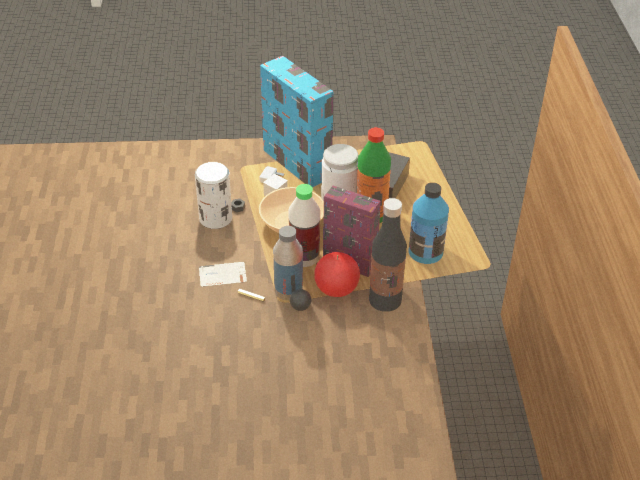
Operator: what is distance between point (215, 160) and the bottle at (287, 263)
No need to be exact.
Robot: 0.5 m
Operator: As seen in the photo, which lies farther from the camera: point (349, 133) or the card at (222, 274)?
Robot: point (349, 133)
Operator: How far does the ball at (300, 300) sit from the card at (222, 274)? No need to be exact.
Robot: 0.2 m
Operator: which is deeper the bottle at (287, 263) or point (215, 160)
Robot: point (215, 160)
